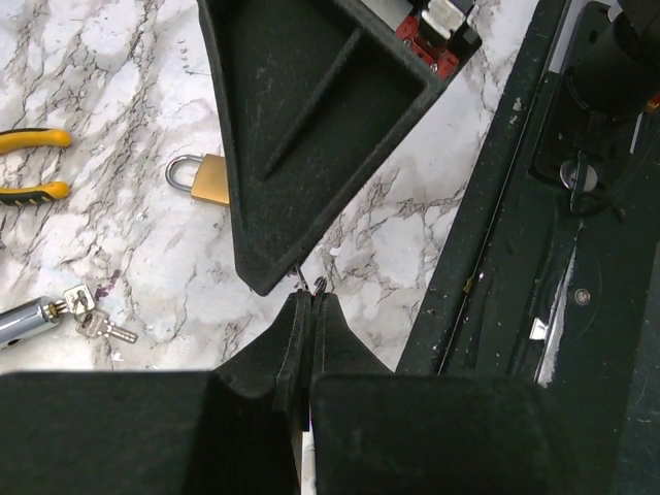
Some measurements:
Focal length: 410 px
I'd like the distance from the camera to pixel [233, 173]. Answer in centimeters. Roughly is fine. 12 centimeters
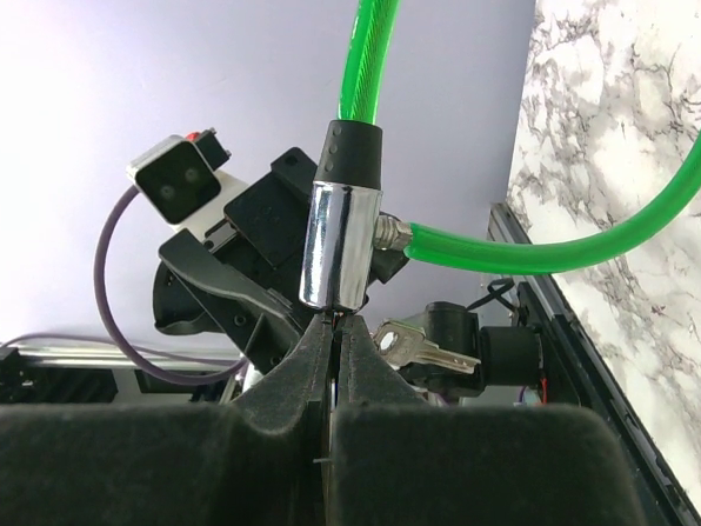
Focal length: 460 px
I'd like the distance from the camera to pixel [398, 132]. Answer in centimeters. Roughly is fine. 65 centimeters
